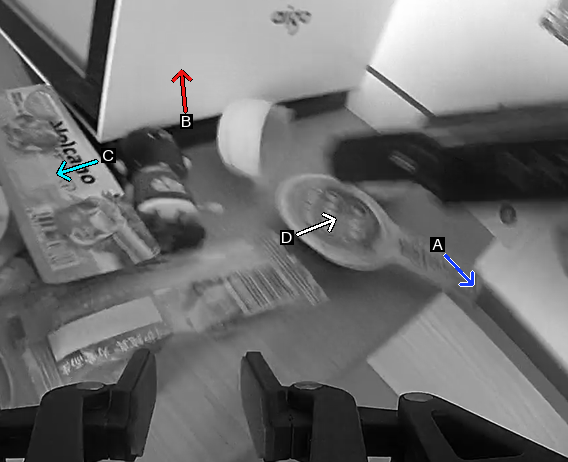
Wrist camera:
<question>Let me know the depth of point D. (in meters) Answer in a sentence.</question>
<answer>I'd say 0.237 metres.</answer>
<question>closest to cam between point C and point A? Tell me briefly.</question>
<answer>Closer: point C</answer>
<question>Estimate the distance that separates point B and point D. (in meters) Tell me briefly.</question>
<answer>Best guess: 0.098 metres.</answer>
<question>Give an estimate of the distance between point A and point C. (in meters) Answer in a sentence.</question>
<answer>They're about 0.217 metres apart.</answer>
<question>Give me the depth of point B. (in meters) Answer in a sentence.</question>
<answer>That's 0.219 metres.</answer>
